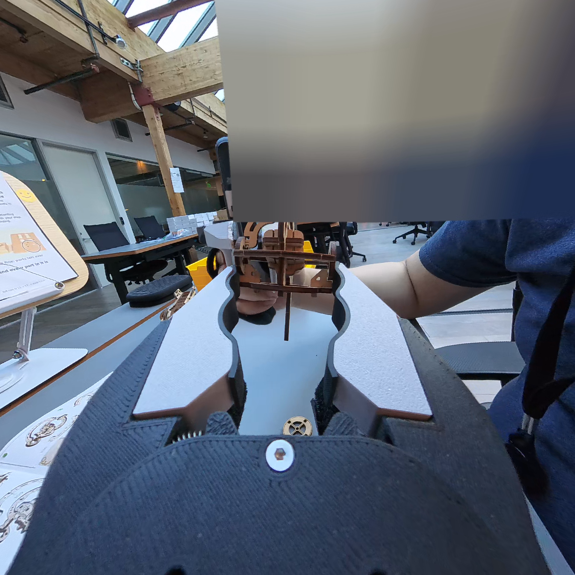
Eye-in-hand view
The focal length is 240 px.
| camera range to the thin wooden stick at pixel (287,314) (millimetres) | 160 |
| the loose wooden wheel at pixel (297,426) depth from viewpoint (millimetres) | 249 |
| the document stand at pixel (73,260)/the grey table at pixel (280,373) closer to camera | grey table |
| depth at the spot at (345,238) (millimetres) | 2518 |
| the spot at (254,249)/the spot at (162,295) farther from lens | spot at (162,295) |
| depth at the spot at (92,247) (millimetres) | 4236 |
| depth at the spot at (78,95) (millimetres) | 4178 |
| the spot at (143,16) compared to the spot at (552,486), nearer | spot at (552,486) |
